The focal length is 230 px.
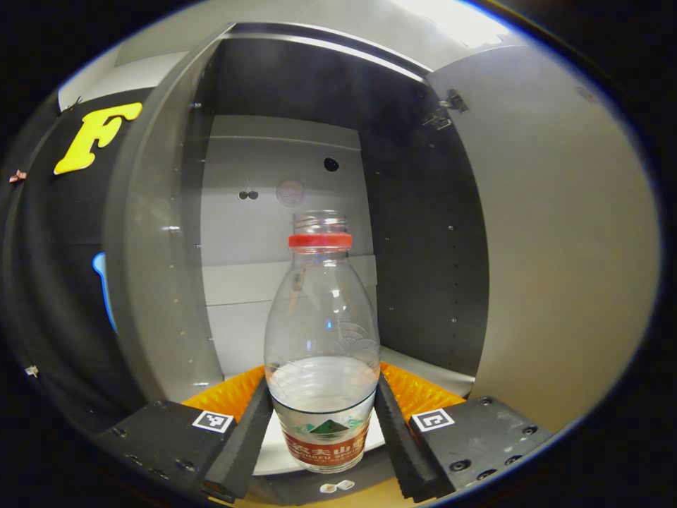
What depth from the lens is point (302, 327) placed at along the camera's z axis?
0.096 metres

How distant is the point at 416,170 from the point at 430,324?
0.306 m

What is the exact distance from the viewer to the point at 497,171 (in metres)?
0.224

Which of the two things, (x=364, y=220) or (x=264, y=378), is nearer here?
(x=264, y=378)

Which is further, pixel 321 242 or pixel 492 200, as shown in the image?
pixel 492 200

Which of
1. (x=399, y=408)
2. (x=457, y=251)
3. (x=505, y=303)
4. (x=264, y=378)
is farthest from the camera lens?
(x=457, y=251)

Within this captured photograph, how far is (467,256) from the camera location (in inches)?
11.49

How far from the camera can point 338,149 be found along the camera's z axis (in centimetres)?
45.6

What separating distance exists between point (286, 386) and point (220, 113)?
538mm

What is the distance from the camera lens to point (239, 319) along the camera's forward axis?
341 millimetres

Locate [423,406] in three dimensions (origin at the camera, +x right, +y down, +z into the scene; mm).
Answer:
(44, 83, 80)

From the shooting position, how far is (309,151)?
422mm

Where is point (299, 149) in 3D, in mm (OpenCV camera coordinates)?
(-76, -245, 413)

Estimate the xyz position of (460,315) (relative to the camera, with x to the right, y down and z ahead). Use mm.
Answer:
(191, 106, 301)

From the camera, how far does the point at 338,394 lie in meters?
0.089

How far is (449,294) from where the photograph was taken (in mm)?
323

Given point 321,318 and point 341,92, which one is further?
point 341,92

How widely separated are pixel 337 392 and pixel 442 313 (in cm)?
30.0

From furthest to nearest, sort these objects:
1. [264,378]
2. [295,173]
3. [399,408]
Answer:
[295,173] → [264,378] → [399,408]

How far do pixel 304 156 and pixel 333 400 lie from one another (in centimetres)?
45.2

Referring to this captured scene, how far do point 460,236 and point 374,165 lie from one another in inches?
10.33

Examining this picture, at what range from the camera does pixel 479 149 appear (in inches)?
9.39

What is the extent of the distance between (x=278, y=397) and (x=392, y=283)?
0.376 m
